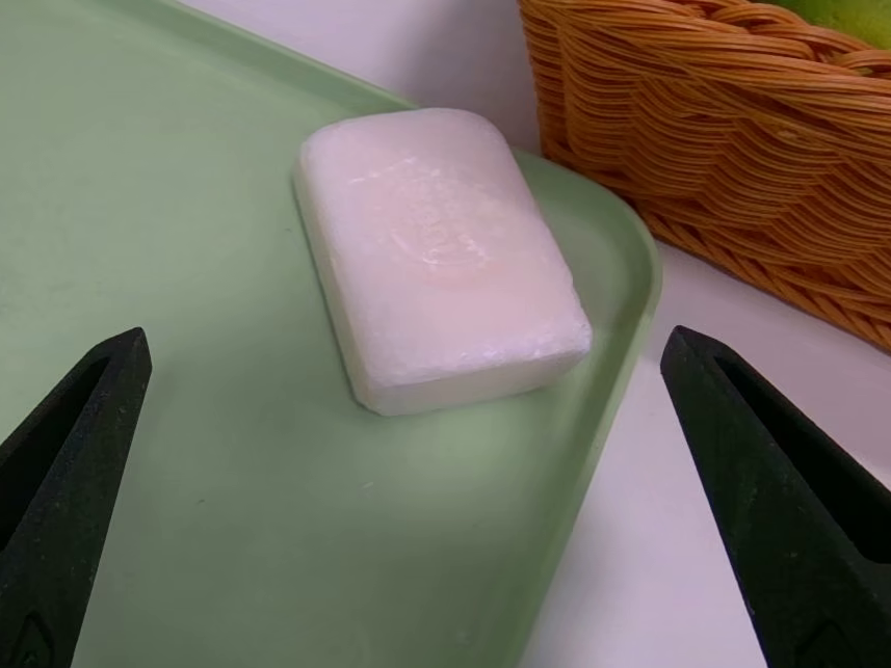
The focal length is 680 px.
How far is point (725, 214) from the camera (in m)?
0.191
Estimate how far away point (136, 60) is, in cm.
23.6
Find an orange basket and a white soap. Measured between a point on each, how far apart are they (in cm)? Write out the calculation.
Orange basket: at (800, 154), depth ≈ 15.2 cm
White soap: at (457, 315), depth ≈ 16.3 cm
Gap in the image plane ≈ 8.4 cm
Depth gap = 16.3 − 15.2 = 1.1 cm
Total distance = √(gap in the image plane² + depth gap²) = √(8.4² + 1.1²) = 8.5 cm
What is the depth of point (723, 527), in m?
0.099
